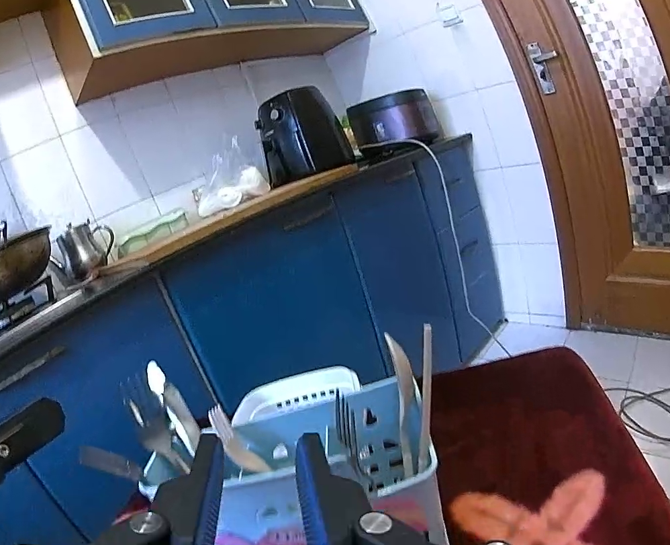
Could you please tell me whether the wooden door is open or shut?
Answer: The wooden door appears to be shut.
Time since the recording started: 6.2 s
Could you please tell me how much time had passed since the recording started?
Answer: 6.2 seconds had passed since the recording started.
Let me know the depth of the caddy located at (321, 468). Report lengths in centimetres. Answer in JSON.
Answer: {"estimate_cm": 9.7}
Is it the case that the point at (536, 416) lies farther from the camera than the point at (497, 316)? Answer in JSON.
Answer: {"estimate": false}
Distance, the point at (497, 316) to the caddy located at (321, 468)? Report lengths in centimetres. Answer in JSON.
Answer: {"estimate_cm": 166.3}
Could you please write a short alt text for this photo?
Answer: A robot gripper's view of a kitchen, with a light blue holder of utensils in front of blue cabinets.
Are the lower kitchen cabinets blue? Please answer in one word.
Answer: Yes
